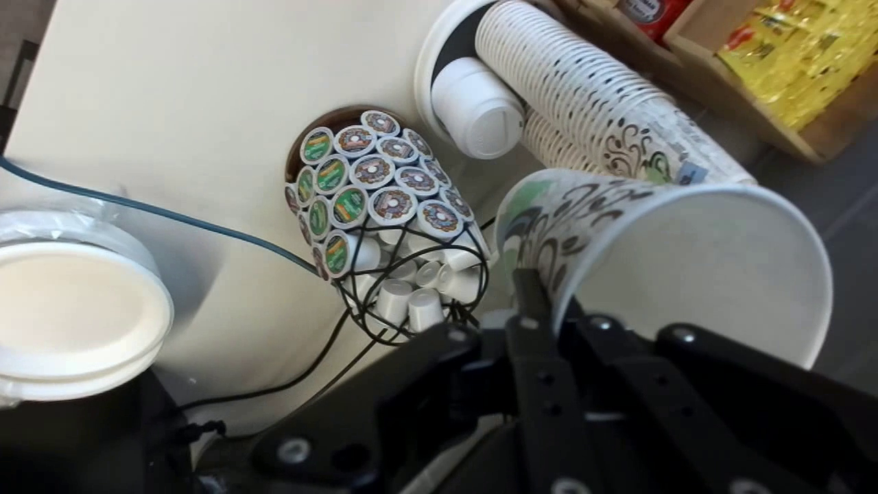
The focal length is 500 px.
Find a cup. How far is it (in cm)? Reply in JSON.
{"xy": [679, 254], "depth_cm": 17.0}
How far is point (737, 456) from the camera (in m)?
0.075
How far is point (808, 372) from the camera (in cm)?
10.7
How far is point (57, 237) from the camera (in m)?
0.543
